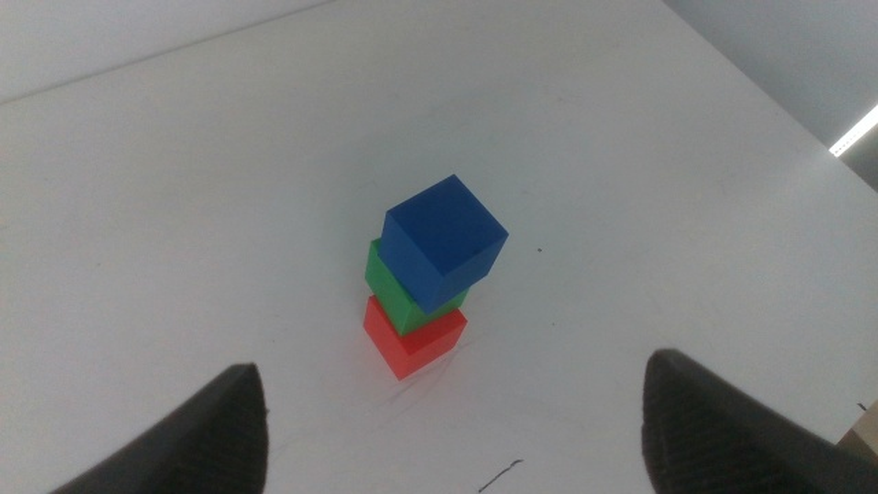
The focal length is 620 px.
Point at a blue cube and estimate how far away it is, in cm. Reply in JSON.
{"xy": [443, 235], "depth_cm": 34.3}
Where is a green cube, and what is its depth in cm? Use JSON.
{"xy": [406, 316], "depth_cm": 38.6}
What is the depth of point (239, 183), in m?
0.53
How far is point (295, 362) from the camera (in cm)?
45.5
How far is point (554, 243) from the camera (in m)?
0.55
